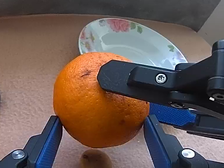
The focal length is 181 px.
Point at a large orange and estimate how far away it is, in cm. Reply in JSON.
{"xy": [99, 100], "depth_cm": 10.4}
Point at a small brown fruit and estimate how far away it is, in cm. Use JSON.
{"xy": [95, 164], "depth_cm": 13.9}
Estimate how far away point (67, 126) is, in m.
0.113
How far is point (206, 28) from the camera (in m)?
0.528
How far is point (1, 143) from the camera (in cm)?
14.1
